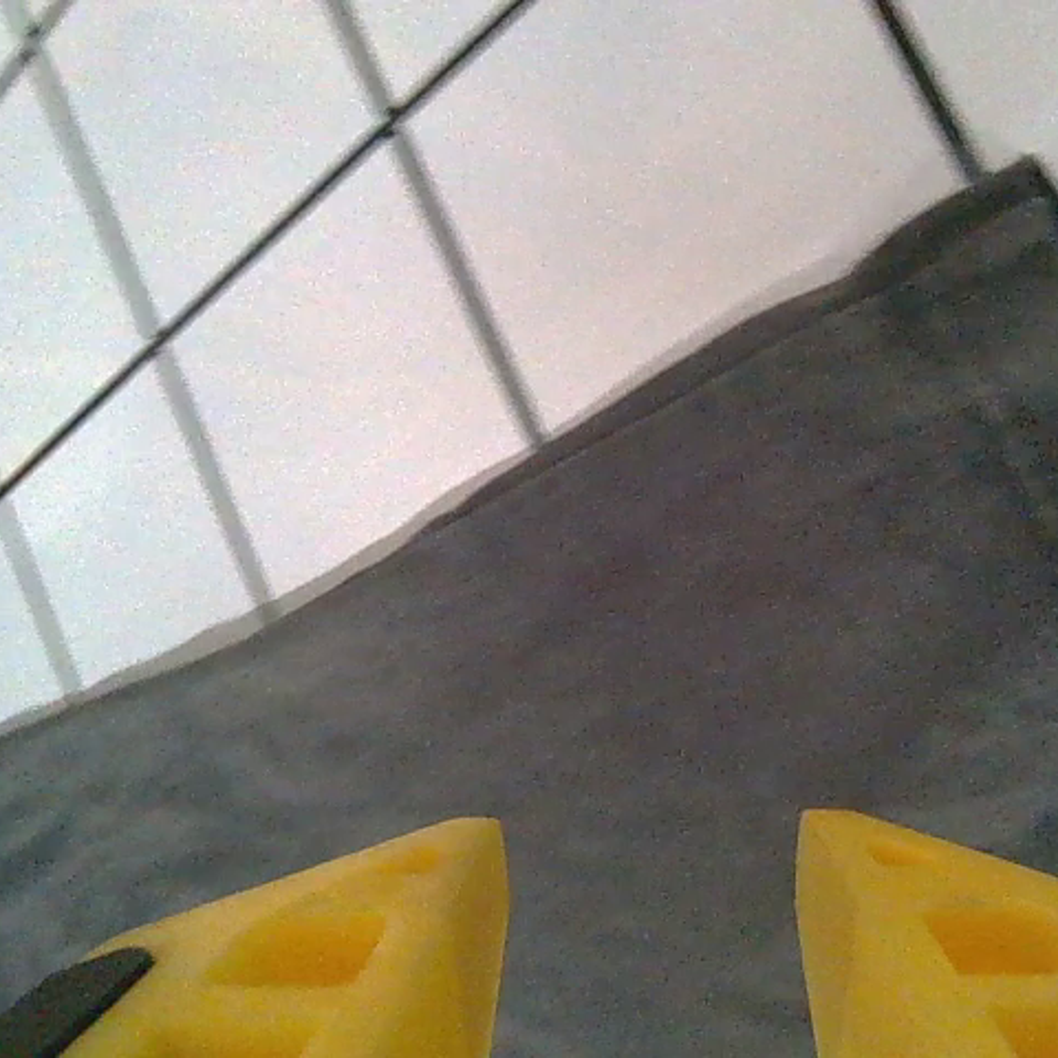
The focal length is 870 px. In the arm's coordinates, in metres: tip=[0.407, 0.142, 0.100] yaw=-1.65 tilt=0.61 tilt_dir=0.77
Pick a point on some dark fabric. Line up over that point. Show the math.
Dark fabric: at (810, 596)
Where the gripper would land: (852, 686)
Offset right in the picture: about -0.007 m
Offset up in the picture: about 0.017 m
Picture right, in the arm's axes = (cos(yaw), sin(yaw)) = (cos(-1.65), sin(-1.65)) = (-0.079, -0.997)
Picture up, in the arm's axes = (-sin(yaw), cos(yaw)) = (0.997, -0.079)
Move = offset right * picture right + offset up * picture up = -0.007 * (-0.079, -0.997) + 0.017 * (0.997, -0.079) = (0.018, 0.006) m
New position = tip + move = (0.407, 0.142) + (0.018, 0.006) = (0.425, 0.148) m
Distance to move = sqrt(0.018^2 + 0.006^2) = 0.019 m
Already lined up (within 0.02 m)? 0.019 < 0.02, so yes
